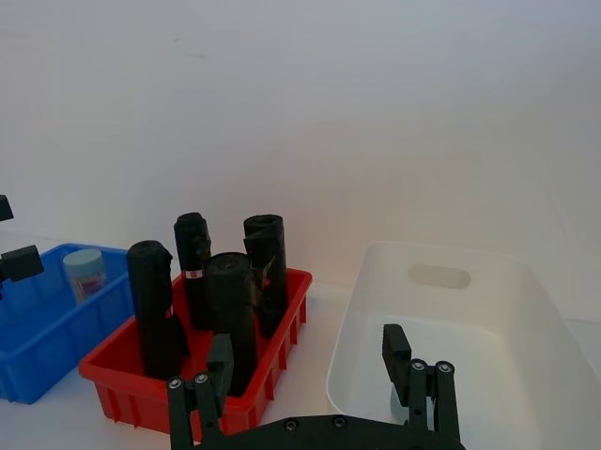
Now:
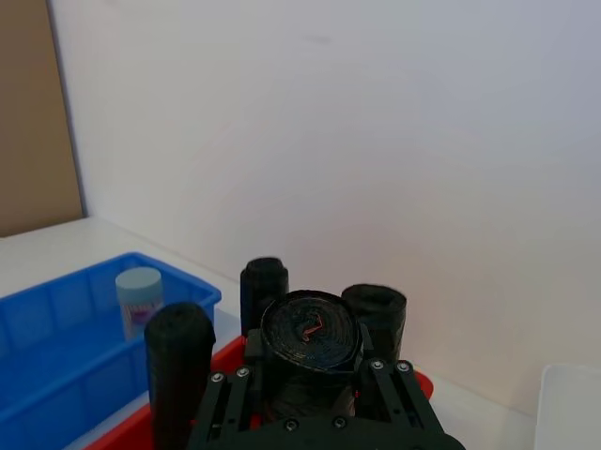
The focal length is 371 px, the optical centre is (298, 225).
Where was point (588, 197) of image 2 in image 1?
[376, 145]
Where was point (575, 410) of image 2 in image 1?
[386, 266]
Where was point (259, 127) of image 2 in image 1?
[159, 126]
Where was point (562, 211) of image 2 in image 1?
[366, 156]
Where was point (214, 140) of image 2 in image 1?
[120, 140]
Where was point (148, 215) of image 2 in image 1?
[61, 216]
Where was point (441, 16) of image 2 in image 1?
[277, 42]
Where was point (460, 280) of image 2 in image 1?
[320, 212]
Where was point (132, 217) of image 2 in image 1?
[42, 221]
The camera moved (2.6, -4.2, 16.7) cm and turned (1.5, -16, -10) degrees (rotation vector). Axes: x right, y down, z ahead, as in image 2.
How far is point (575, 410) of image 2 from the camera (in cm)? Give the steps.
Match in image 1: (386, 266)
Lens distortion: small
Without the rotation = (386, 266) rotated by (-1.5, 16, 10) degrees = (496, 307)
Shift in y = 307 − 410 = -103 px
Pixels from centre = 307 − 225 = 82 px
Depth = (focal length × move down − pixels from centre × move ahead) / shift = (371 × (-4.2) − 82 × 16.7) / (-103) = (-1558.2 − 1369.4) / (-103) = -2927.6 / (-103) = 28.4 cm
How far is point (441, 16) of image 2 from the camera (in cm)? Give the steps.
Match in image 1: (277, 42)
Lens distortion: small
Without the rotation = (277, 42) rotated by (-1.5, 16, 10) degrees = (414, 56)
Shift in y = 56 − 16 = 40 px
Pixels from centre = 56 − 225 = -169 px
Depth = (focal length × move down − pixels from centre × move ahead) / shift = (371 × (-4.2) − (-169) × 16.7) / 40 = (-1558.2 − (-2822.3)) / 40 = 1264.1 / 40 = 31.6 cm
